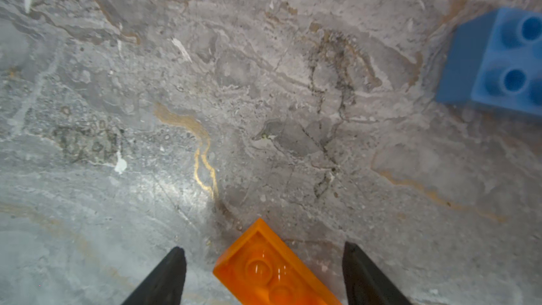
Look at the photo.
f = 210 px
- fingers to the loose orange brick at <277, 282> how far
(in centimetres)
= 2.0
